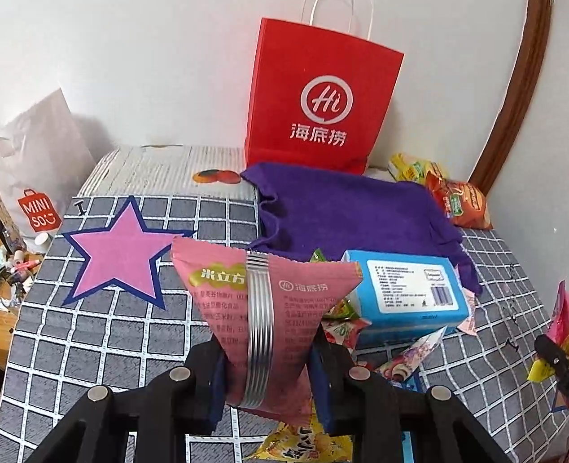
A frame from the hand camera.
Please tell me the depth of the surface at (262,242) as seen from the camera.
Options: 12 inches | 28 inches | 18 inches
Answer: 12 inches
Find which of the surface at (169,23) and the surface at (47,375) lies farther from the camera.
Options: the surface at (47,375) | the surface at (169,23)
Answer: the surface at (169,23)
Measure how far the surface at (455,332) and the surface at (169,23) are from each other.
Options: 53 inches | 106 inches | 13 inches | 26 inches
Answer: 26 inches
